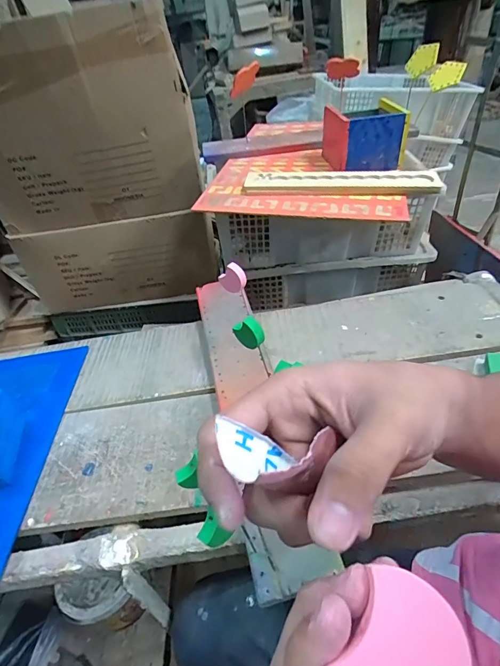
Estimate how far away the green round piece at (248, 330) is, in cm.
45.6
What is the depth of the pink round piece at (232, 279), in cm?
55.7
